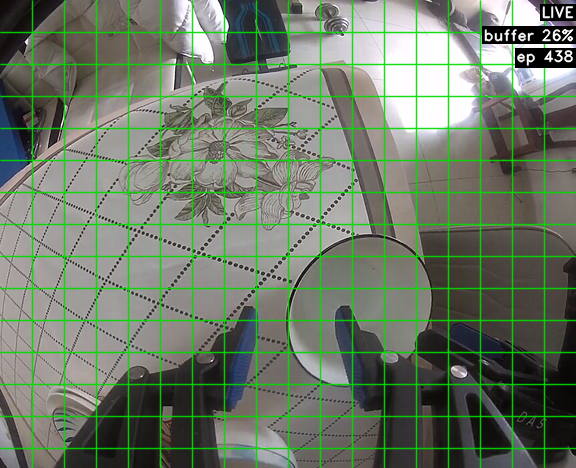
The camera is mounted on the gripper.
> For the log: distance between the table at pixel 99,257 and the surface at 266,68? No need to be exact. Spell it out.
One hundred eight centimetres.
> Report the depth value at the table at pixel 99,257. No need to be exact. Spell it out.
Eighteen centimetres.
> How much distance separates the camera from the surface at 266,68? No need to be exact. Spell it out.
Ninety-one centimetres.
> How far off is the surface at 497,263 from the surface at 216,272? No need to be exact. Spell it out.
Forty centimetres.
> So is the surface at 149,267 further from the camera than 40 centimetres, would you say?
No.
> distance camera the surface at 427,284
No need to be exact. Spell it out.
Fifteen centimetres.
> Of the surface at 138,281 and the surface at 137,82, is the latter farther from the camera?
Yes.
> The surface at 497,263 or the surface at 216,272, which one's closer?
The surface at 216,272.
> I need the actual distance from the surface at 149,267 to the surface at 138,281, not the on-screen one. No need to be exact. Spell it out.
Two centimetres.
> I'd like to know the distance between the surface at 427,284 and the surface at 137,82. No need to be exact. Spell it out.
Seventy-seven centimetres.
